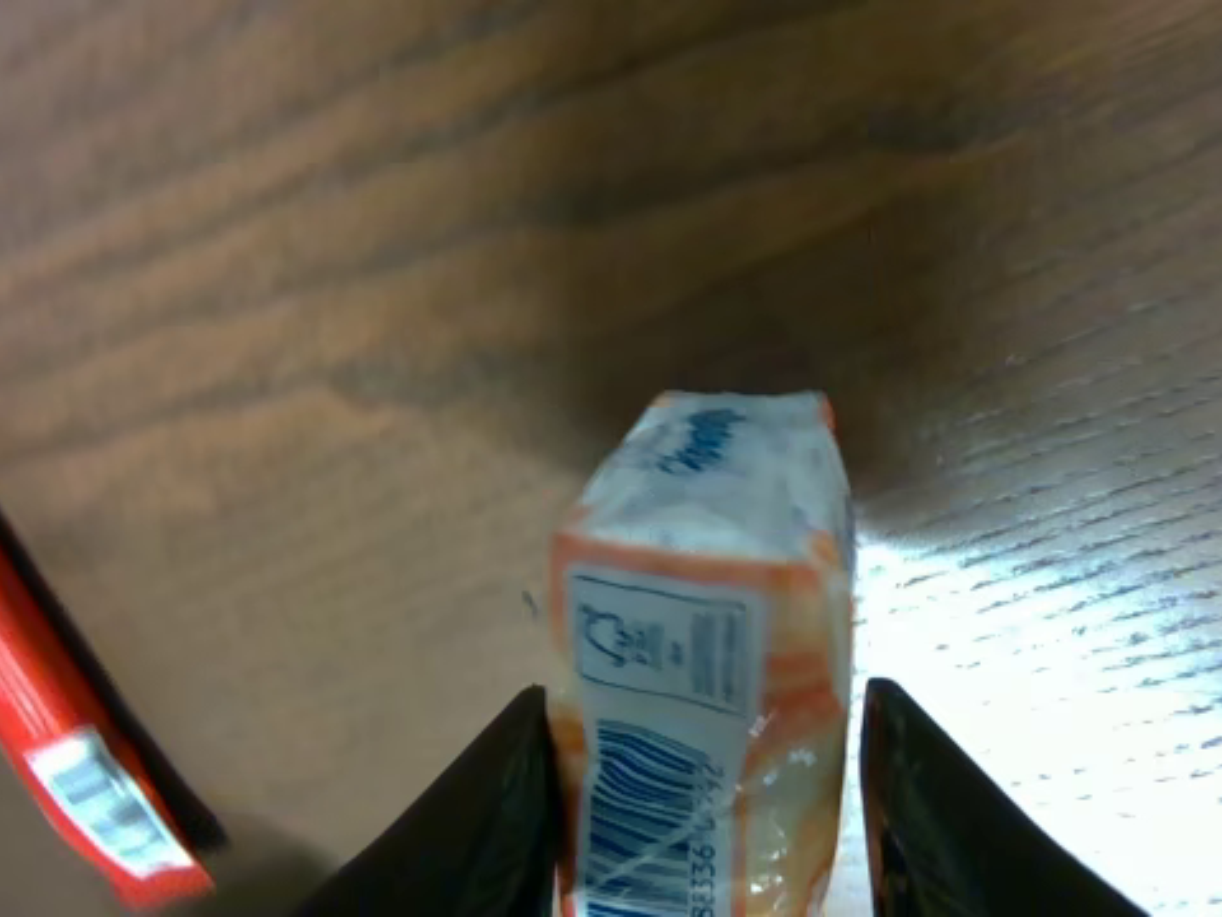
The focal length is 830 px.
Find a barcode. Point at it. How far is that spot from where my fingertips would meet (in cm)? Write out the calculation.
Where the fingertips would meet: at (696, 758), depth ≈ 9.5 cm
Barcode: at (98, 793), depth ≈ 16.0 cm
Ahead = object depth - fingertip depth = 16.0 - 9.5 = 6.5 cm
Right of the fingertips ≈ -11.7 cm
Down from the fingertips ≈ 3.1 cm
Distance = √(ahead² + right² + down²) = √(6.5² + (-11.7)² + 3.1²) = 13.7 cm
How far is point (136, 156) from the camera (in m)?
0.131
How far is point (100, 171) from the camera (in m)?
0.133
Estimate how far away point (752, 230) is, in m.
0.113
